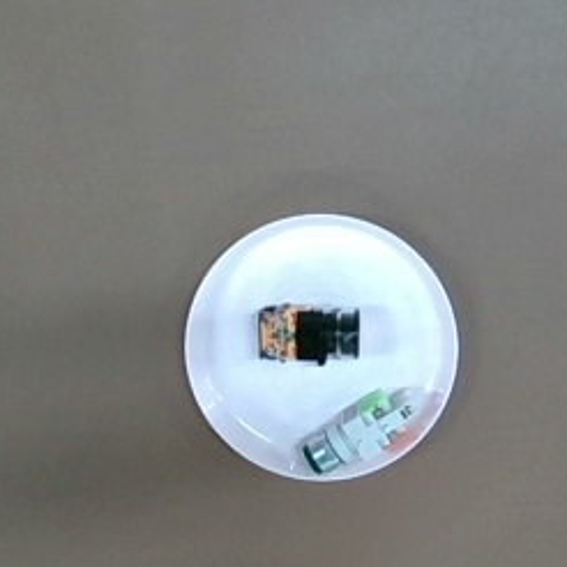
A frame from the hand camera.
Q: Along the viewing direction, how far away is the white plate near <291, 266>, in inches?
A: 24.0 in.
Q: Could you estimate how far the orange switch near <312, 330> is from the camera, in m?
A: 0.589 m.
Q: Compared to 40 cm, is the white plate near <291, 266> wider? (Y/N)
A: N.
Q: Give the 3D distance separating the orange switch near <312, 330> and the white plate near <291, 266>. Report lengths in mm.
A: 51 mm.
